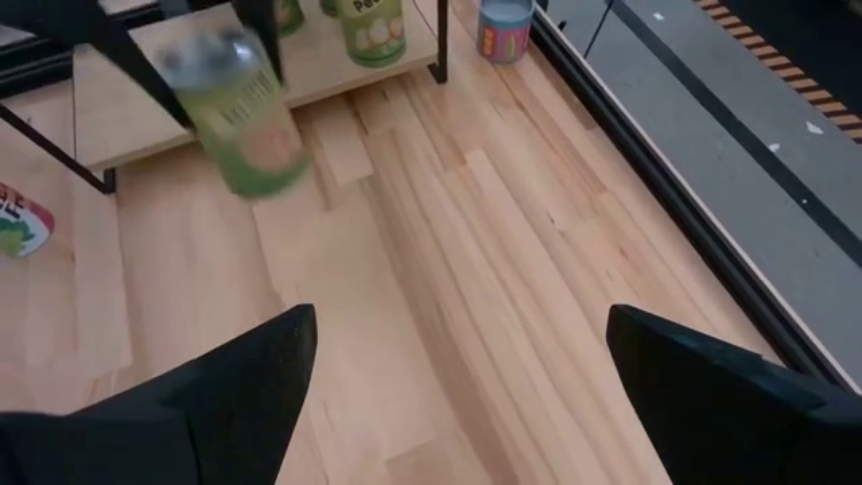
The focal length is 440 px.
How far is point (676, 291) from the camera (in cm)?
40.3
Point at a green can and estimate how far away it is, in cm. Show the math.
Location: (372, 20)
Edges: (344, 33), (403, 33)
Apparent size = 403 - 344 = 59 px
Real size ~ 6.2 cm
Distance from the camera = focal length * real size / apparent size = 440 * 6.2 / 59 = 46.2 cm
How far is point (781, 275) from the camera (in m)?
1.280
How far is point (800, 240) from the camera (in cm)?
132.5
